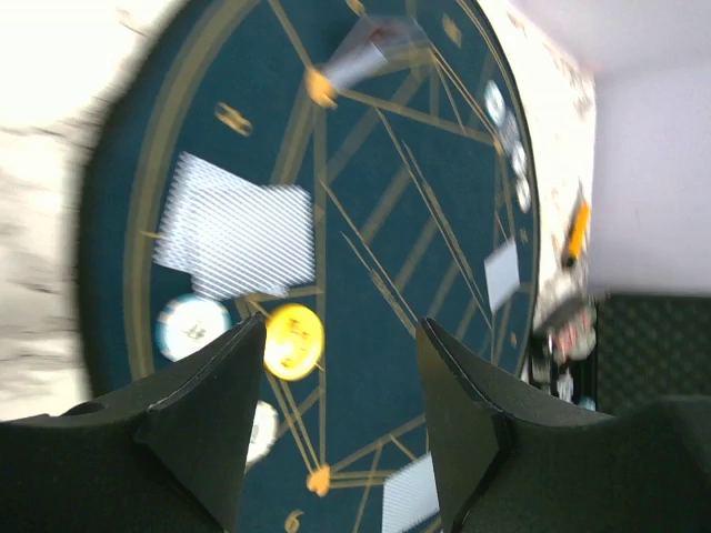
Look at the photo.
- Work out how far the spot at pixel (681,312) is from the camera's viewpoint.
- 28.0 in
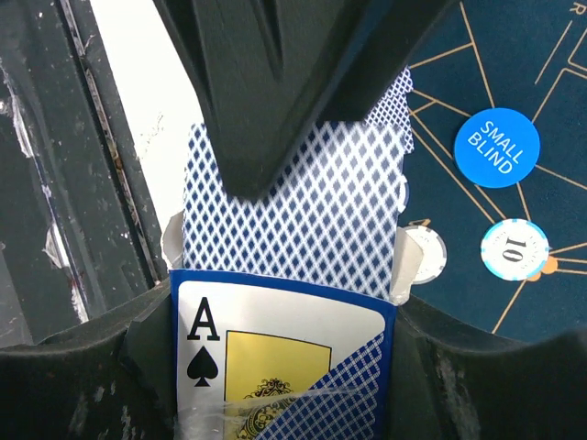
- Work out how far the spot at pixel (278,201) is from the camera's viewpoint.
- 3.9 in
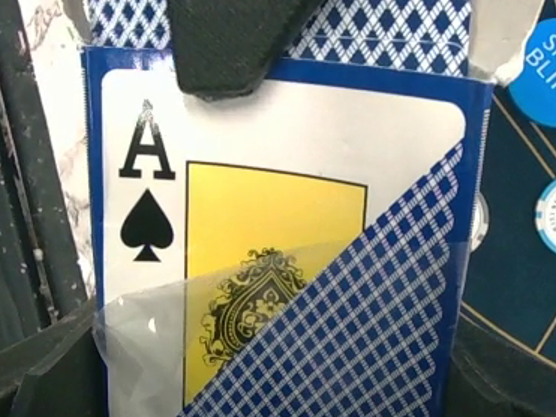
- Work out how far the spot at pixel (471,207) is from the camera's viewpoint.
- 3.4 in
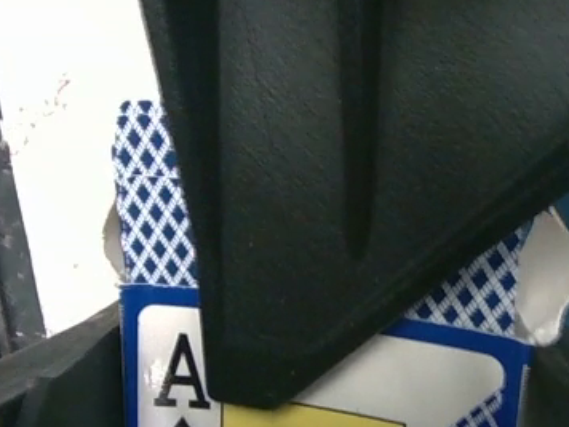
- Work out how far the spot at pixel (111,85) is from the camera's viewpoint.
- 10.4 in
